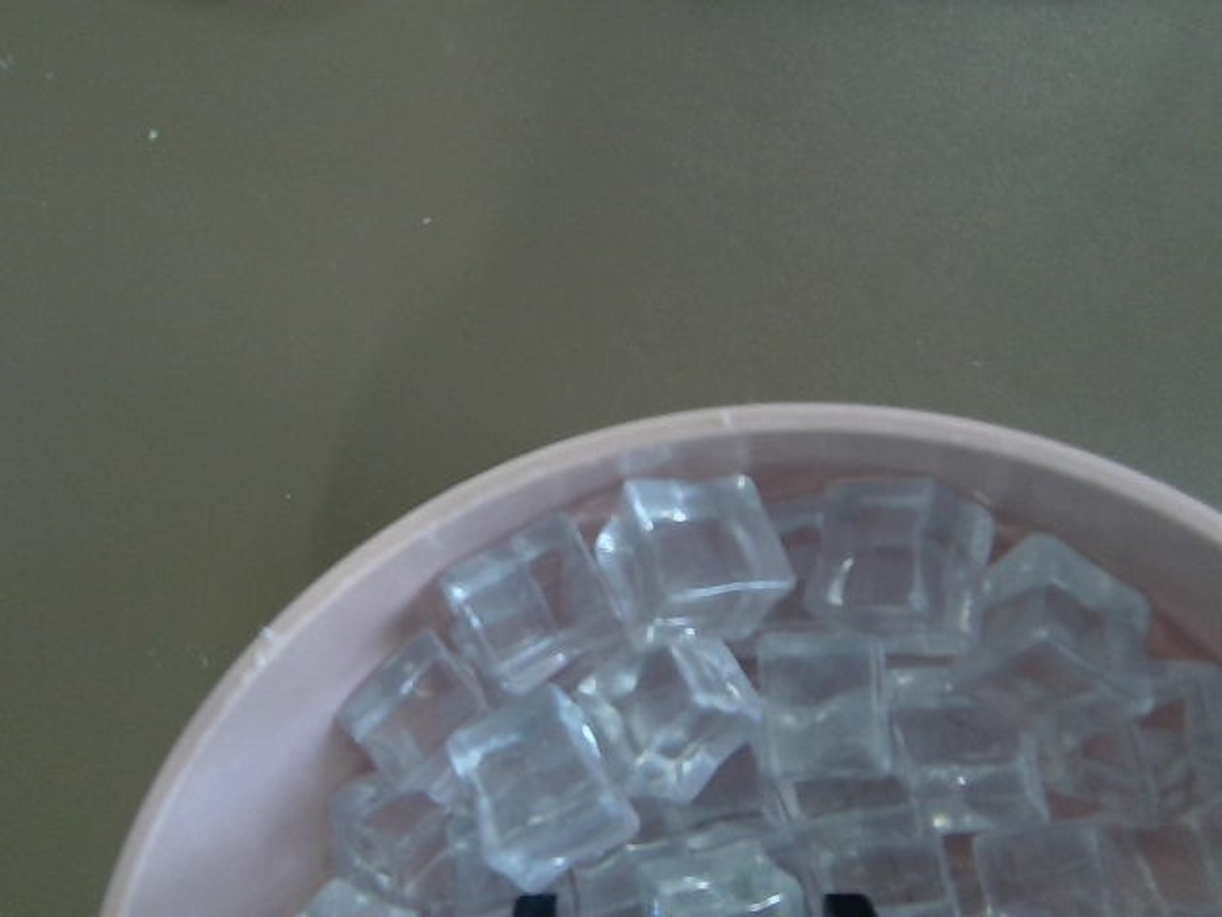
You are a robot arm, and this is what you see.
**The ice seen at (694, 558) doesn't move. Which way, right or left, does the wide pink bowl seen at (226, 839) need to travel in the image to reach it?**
right

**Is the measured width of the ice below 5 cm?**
yes

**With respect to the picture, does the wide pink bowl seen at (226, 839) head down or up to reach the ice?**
up

